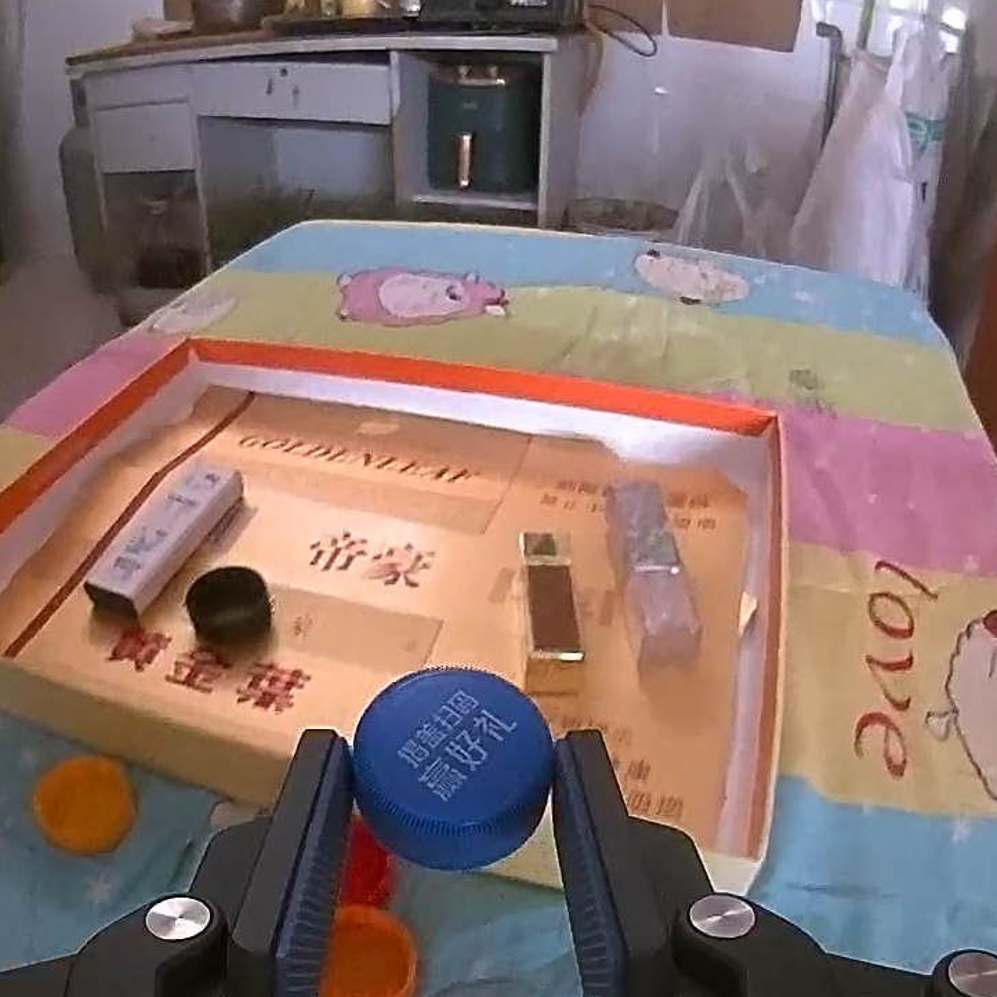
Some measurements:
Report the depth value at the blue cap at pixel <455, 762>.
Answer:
11.5 cm
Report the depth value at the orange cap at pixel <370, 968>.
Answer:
18.6 cm
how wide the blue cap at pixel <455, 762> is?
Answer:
2.8 cm
